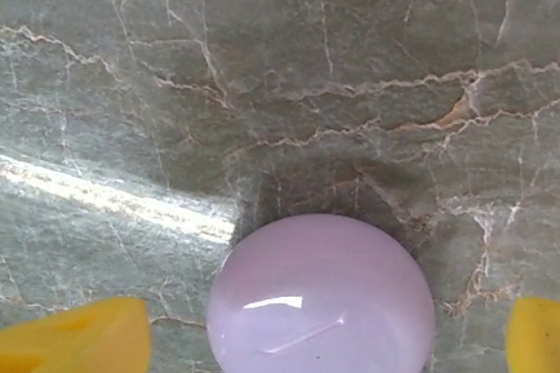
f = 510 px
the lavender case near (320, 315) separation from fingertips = 0.3 in
